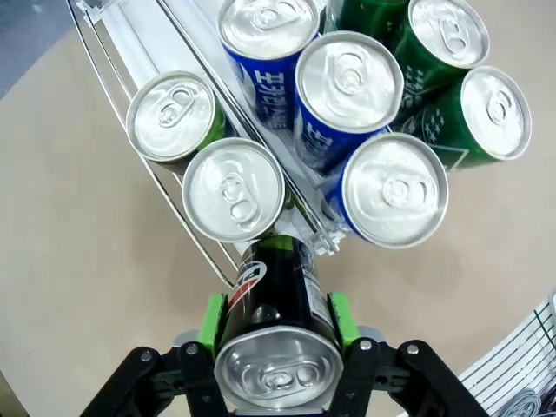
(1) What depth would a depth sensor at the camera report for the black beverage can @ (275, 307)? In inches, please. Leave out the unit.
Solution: 4.5
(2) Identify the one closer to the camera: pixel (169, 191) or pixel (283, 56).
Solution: pixel (283, 56)
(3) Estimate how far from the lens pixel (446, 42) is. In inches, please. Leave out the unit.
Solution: 5.2
